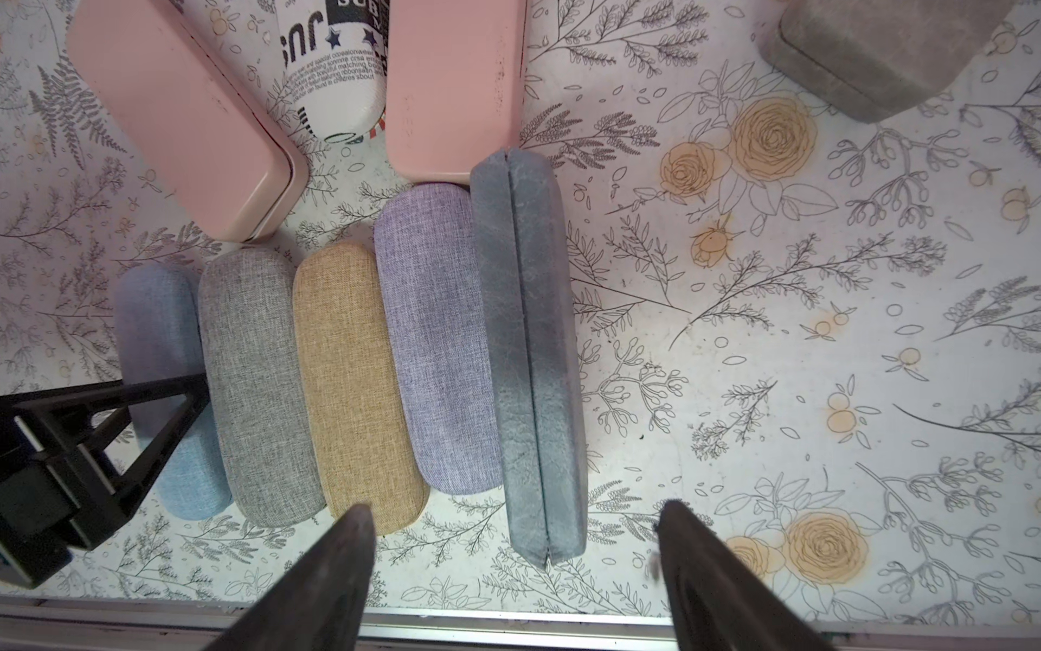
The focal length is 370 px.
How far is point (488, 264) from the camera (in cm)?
14.8
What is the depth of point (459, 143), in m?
0.183
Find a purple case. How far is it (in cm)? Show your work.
Position in the image: (435, 338)
Edges: (418, 185), (455, 494)
Apparent span = sqrt((455 - 418)^2 + (494 - 185)^2) = 311 px
Physical span ≈ 15.4 cm
Distance = focal length * physical span / apparent span = 370 * 15.4 / 311 = 18.3 cm
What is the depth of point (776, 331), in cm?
19.3
